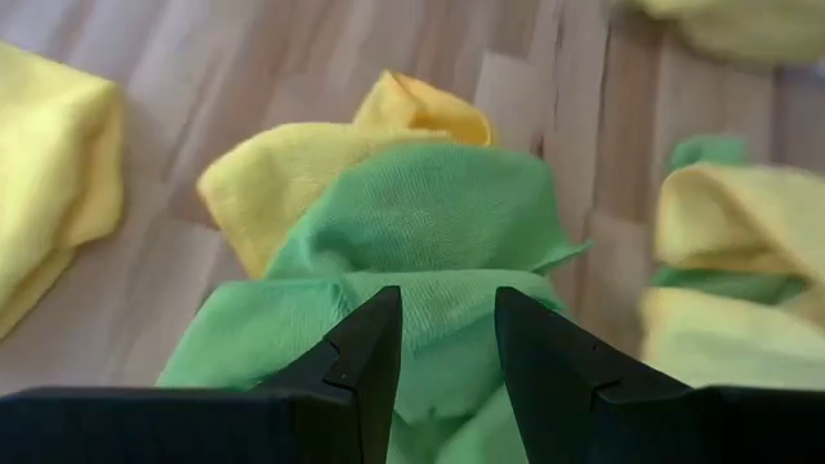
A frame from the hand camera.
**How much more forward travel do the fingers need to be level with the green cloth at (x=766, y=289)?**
approximately 10.1 centimetres

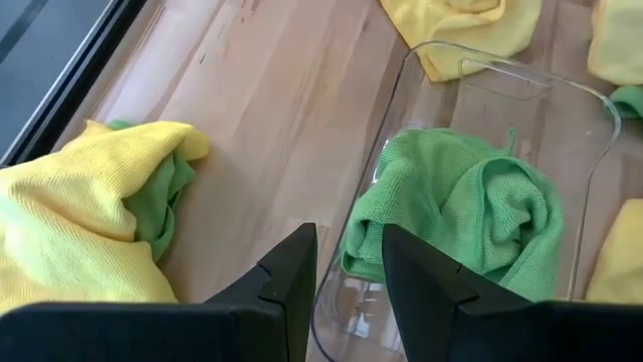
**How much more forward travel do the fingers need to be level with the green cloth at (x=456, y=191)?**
approximately 14.6 centimetres

